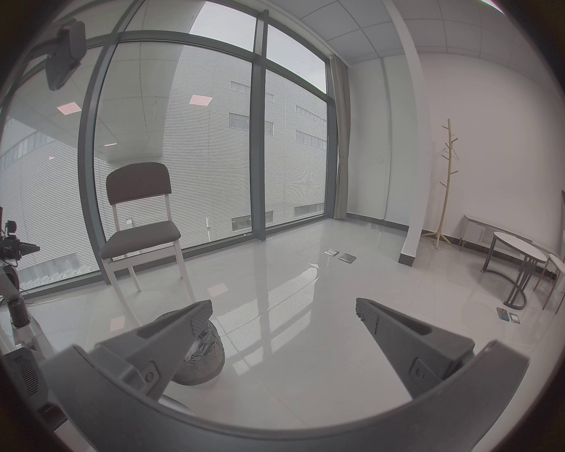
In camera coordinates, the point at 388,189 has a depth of 2.07 m.
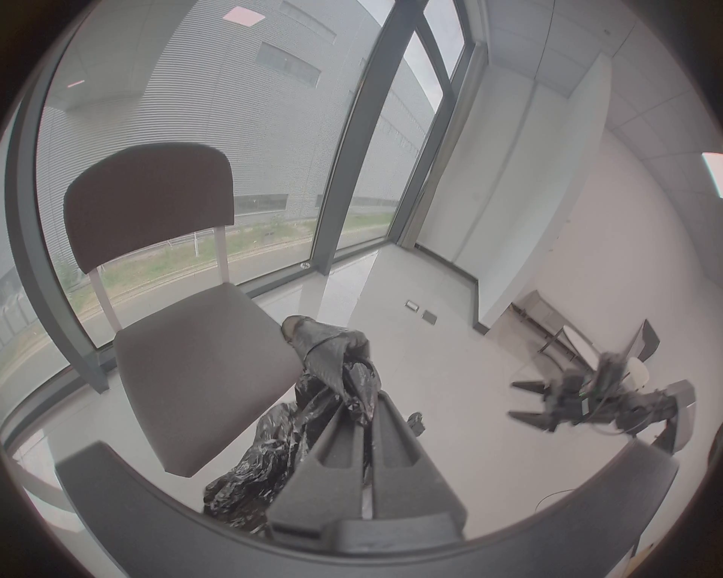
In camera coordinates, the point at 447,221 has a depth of 2.46 m.
